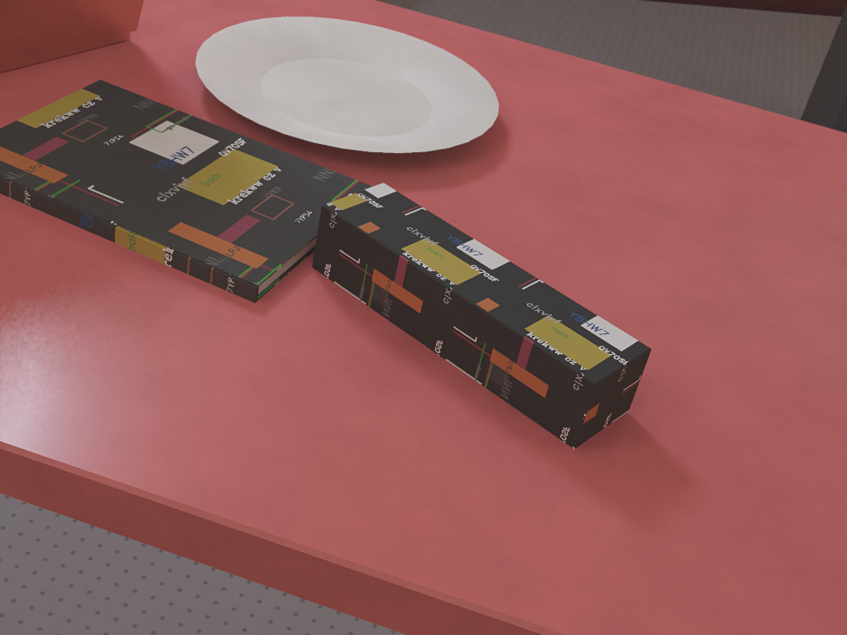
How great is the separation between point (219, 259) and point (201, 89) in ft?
0.721

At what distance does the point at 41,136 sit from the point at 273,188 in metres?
0.136

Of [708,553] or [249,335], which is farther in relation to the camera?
[249,335]

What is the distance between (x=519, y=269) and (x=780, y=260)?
22.8 centimetres

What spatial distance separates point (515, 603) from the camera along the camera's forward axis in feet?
1.537

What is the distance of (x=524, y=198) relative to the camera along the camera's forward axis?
74.5cm

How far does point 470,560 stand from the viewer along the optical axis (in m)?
0.483

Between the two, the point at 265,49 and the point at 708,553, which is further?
the point at 265,49

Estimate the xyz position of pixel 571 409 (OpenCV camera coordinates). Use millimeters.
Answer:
(68, 43, 545)

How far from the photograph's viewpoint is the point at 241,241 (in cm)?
62.6

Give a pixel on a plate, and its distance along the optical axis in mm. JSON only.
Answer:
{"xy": [346, 84], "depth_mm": 825}

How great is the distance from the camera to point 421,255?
1.938 ft

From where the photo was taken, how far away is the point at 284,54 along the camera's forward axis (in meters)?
0.841

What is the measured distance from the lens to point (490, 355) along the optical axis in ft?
1.862

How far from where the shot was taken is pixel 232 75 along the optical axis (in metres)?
0.786

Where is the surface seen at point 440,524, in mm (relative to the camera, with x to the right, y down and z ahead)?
(7, 87, 496)

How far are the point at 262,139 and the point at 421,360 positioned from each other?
0.754 ft
